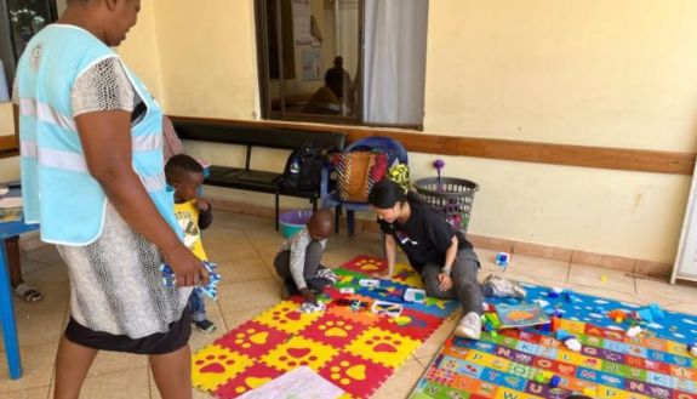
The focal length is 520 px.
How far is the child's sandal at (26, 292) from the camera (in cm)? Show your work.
Edges: (15, 286), (40, 299)
Actual span parallel to the image plane ~ 15.5 cm
Span in the image = sqrt((40 - 15)**2 + (299 - 286)**2) = 28 px
Distance from the camera = focal length * actual span / span in the image = 520 * 15.5 / 28 = 287.9 cm
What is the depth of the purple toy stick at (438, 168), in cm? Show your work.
Edges: (435, 159), (442, 189)
Actual span parallel to the image plane ~ 21.2 cm
Span in the image = sqrt((442 - 435)**2 + (189 - 159)**2) = 31 px
Distance from the camera = focal length * actual span / span in the image = 520 * 21.2 / 31 = 355.6 cm
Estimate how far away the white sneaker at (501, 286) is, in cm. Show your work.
Edges: (481, 285), (524, 288)
Actual span parallel to the image plane ~ 23.3 cm
Span in the image = sqrt((524 - 481)**2 + (288 - 285)**2) = 43 px
Distance from the camera = focal length * actual span / span in the image = 520 * 23.3 / 43 = 281.8 cm
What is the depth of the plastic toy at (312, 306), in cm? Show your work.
Edges: (300, 309), (325, 305)
Actual span parallel to the image plane ~ 13.3 cm
Span in the image = sqrt((325 - 300)**2 + (309 - 305)**2) = 25 px
Distance from the camera = focal length * actual span / span in the image = 520 * 13.3 / 25 = 276.6 cm
